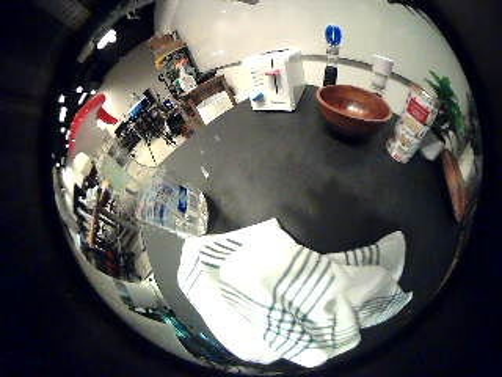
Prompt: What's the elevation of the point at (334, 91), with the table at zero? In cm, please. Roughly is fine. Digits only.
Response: 8

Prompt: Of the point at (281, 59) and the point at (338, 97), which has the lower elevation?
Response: point at (338, 97)

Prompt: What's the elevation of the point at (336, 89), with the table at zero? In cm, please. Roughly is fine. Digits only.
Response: 8

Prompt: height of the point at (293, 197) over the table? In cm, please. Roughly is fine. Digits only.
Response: 0

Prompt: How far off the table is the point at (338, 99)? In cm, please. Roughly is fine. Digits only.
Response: 5

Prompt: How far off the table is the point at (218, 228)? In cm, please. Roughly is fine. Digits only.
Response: 0

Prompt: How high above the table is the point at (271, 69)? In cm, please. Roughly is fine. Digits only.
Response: 14

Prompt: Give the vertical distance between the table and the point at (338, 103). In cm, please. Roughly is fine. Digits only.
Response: 4

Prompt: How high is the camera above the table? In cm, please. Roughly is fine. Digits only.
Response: 21

